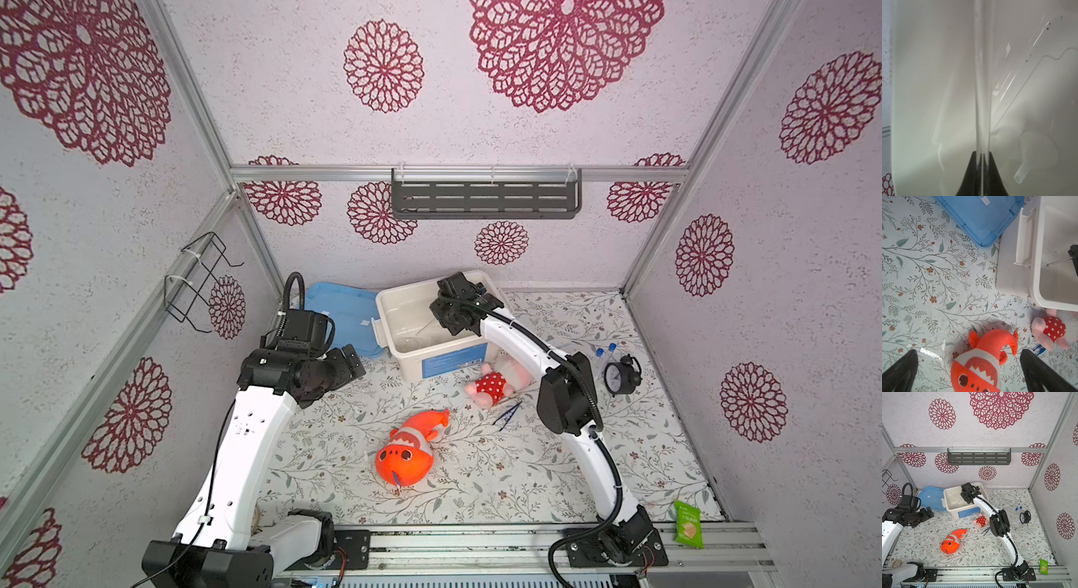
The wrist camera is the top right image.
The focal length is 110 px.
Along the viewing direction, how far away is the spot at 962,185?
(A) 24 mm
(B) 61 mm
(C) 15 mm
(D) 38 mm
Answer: (B)
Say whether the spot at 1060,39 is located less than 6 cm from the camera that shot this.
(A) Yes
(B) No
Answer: (B)
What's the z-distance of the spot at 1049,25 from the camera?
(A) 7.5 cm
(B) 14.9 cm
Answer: (B)
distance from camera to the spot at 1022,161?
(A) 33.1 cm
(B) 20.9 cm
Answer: (B)
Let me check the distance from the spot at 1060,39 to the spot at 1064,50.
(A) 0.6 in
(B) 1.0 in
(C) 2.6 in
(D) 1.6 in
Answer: (A)
